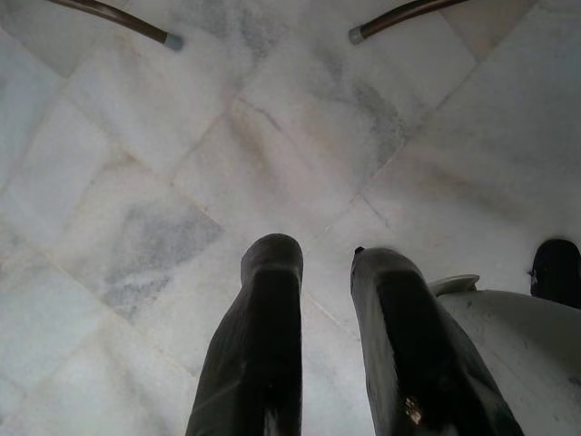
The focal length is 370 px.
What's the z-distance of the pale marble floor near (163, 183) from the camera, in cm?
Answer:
Approximately 66.7 centimetres.
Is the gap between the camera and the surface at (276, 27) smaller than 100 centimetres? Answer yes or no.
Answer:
yes
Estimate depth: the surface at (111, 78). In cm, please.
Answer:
I'd say 67.4 centimetres.
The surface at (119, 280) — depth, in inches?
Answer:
Roughly 26.7 inches.
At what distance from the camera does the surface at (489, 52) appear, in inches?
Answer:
I'd say 24.0 inches.
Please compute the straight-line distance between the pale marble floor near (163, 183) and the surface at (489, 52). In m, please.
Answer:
0.607 metres
